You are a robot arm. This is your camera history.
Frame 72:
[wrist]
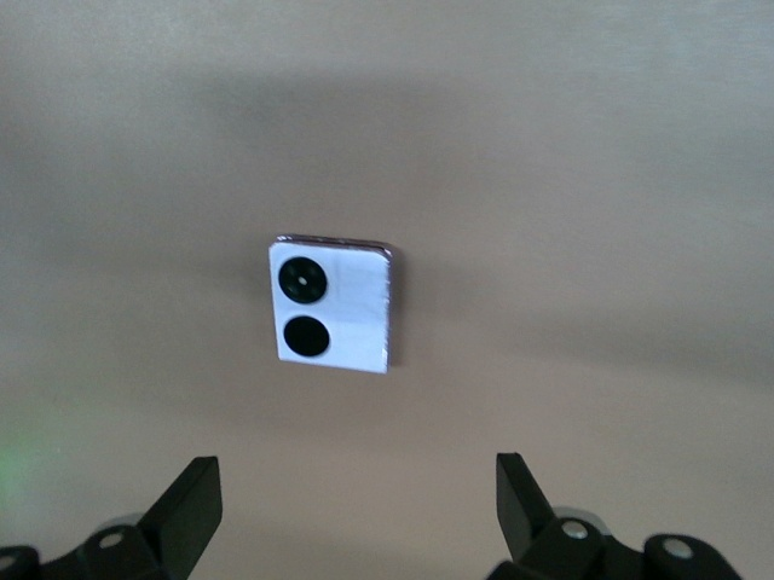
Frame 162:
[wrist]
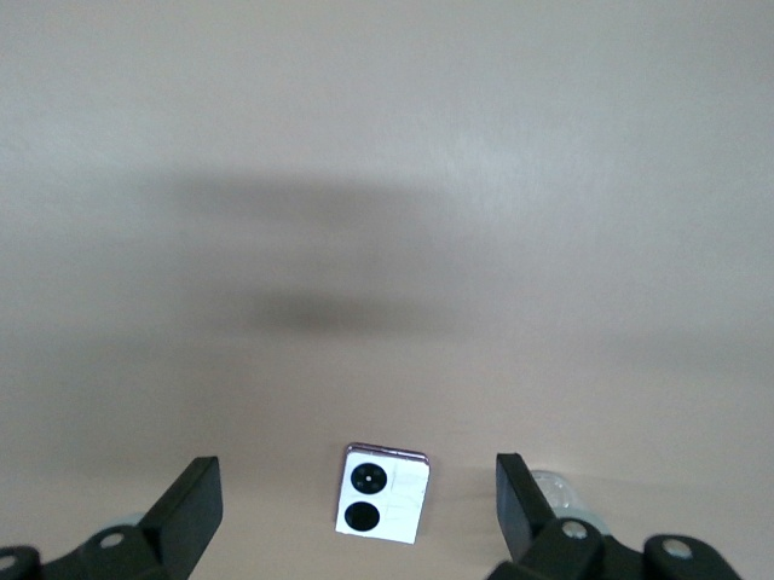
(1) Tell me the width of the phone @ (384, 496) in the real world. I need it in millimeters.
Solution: It's about 75 mm across.
